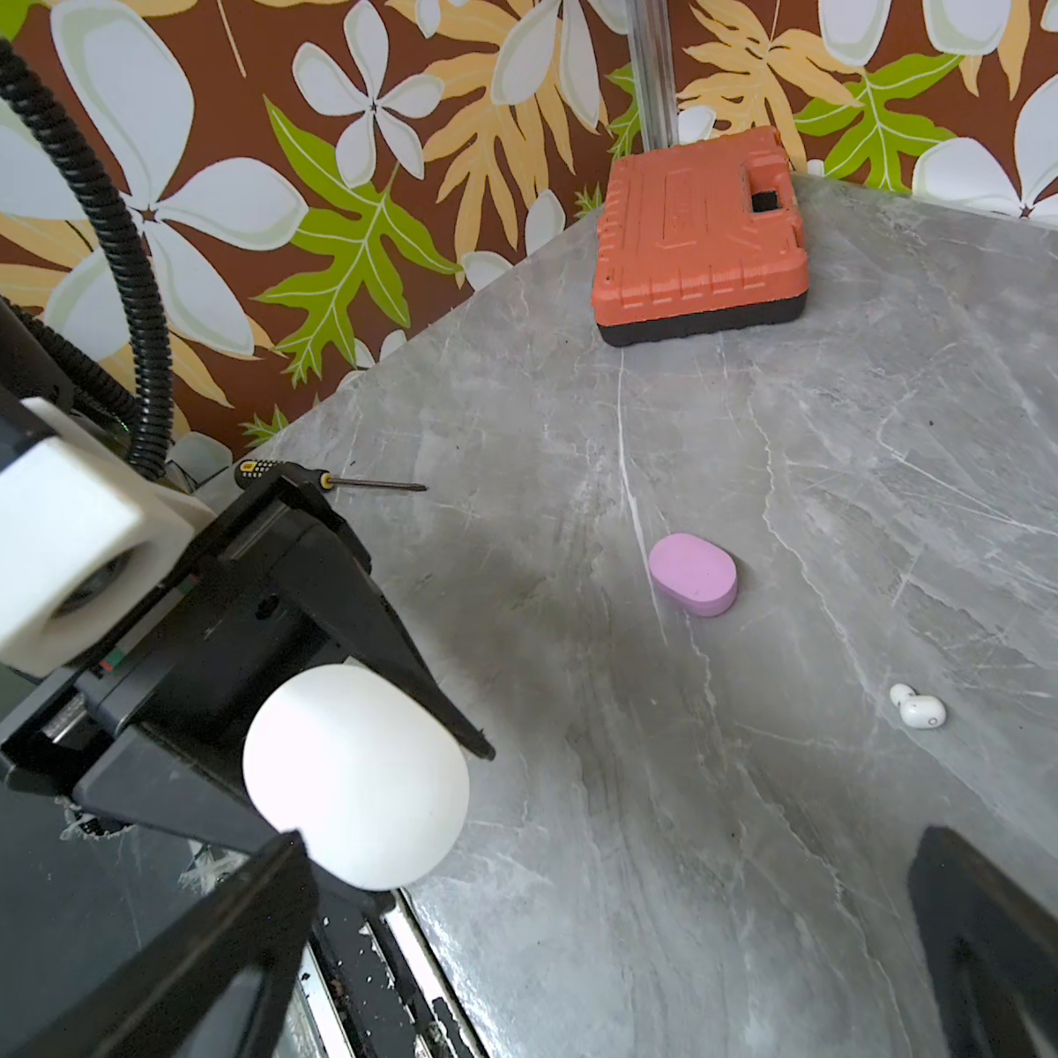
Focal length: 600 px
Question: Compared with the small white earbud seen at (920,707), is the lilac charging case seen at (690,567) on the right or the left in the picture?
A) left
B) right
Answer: A

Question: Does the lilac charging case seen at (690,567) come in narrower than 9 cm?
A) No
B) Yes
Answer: B

